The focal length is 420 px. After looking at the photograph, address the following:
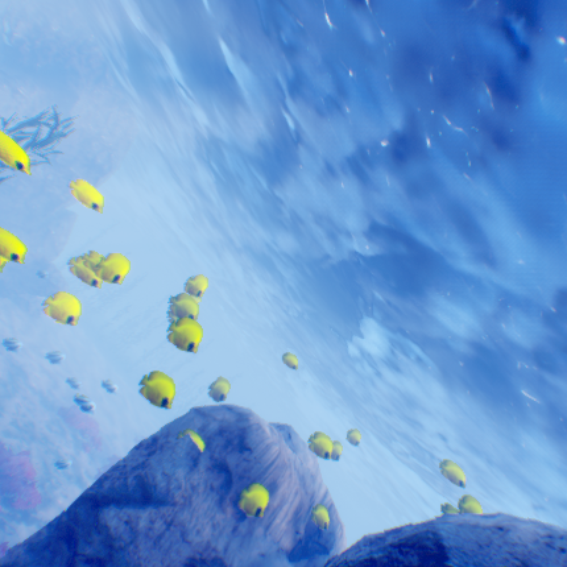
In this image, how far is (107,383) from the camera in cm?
1529

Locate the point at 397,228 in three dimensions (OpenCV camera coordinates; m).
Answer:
(3.37, -1.58, 11.98)

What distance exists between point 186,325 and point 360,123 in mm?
7061

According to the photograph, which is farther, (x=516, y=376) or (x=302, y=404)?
(x=302, y=404)

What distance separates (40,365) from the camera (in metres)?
23.3

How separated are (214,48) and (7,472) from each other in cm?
1485

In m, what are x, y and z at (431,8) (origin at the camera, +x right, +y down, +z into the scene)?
(2.57, -4.69, 7.10)

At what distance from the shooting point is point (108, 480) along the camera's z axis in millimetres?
7196

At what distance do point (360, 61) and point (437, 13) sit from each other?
239 cm

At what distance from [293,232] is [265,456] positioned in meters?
12.5

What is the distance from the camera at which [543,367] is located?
1017 centimetres

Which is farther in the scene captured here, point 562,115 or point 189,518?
point 189,518

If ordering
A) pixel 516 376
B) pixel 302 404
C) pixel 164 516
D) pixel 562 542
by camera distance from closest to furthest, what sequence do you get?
pixel 562 542
pixel 164 516
pixel 516 376
pixel 302 404

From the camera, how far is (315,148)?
42.9ft

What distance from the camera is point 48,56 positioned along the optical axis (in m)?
25.6

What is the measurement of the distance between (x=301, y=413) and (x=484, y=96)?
201 ft

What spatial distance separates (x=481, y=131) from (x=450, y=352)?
27.5ft

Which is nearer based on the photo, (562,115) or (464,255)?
(562,115)

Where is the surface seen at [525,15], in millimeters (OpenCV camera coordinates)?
(3551, -3910, 5882)

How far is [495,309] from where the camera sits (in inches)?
411

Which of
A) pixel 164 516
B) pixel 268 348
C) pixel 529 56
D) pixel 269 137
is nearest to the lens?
pixel 529 56

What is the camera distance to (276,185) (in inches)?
685

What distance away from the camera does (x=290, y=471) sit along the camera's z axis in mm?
8479
